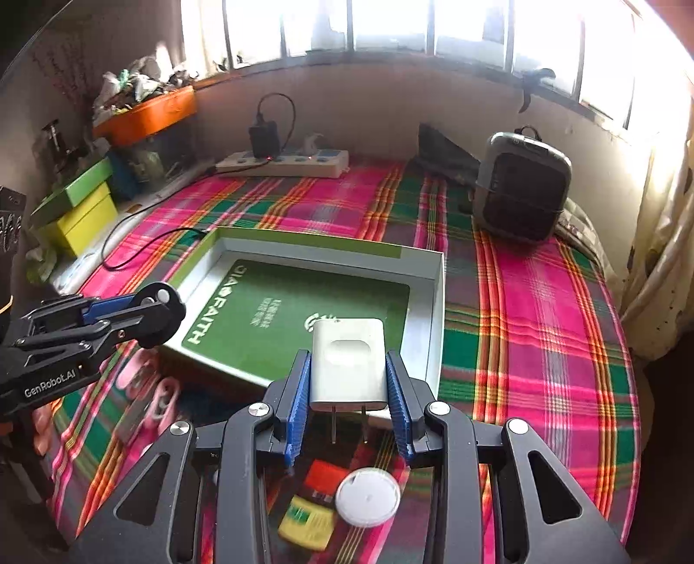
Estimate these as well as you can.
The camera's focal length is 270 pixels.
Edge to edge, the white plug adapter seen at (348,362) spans 1.2 in.
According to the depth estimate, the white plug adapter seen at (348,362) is 4.1 in from the camera.
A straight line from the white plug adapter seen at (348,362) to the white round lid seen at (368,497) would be 3.2 in long.
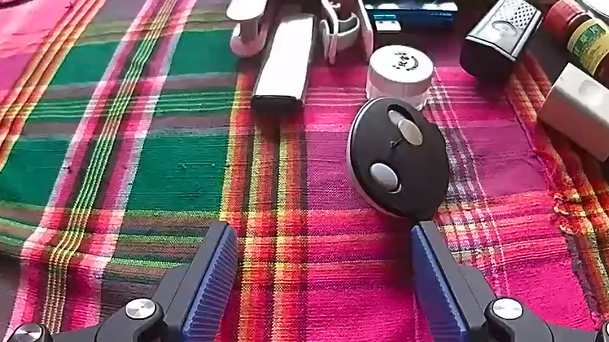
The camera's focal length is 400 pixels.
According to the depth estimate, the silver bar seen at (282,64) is 6.8 in from the camera.
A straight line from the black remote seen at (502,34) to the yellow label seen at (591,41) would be 2.2 in long.
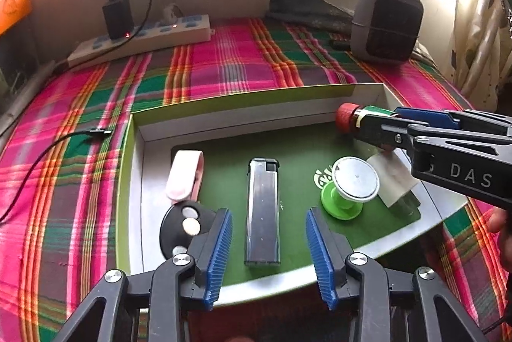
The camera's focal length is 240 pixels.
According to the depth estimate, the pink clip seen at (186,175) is 5.7 in from the camera.
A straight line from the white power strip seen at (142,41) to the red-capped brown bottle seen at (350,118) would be 12.4 in long.
